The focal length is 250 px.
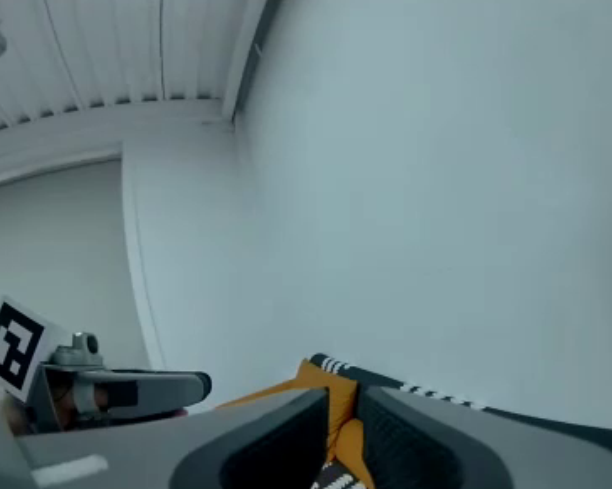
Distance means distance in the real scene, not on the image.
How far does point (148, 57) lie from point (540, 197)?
242.7 centimetres

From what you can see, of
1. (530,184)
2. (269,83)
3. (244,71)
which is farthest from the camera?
(244,71)

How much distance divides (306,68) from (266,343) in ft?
6.170

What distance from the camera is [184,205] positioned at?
1.999 m

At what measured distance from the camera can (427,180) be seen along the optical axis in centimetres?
60.3

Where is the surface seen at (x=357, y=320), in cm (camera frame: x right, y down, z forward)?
(20.0, 30.1, 96.6)

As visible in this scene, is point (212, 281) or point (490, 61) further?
point (212, 281)

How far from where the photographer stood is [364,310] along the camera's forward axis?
92.2cm

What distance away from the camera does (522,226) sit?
394 millimetres

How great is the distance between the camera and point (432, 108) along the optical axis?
552 mm

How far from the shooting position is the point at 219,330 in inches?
73.77

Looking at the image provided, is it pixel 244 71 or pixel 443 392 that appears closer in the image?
pixel 443 392

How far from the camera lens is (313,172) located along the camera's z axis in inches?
45.13

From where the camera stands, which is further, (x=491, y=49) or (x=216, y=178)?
(x=216, y=178)

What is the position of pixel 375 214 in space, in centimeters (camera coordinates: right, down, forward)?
(22.6, -10.1, 80.8)

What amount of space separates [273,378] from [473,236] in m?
1.921

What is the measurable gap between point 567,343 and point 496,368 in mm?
183

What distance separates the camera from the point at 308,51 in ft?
3.547

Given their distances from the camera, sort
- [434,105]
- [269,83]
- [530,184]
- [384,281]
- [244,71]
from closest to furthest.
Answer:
[530,184], [434,105], [384,281], [269,83], [244,71]

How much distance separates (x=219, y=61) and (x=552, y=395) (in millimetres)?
2637

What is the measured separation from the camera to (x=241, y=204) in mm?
2152

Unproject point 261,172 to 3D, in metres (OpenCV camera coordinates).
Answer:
(-0.322, -0.515, 1.808)

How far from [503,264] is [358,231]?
20.41 inches
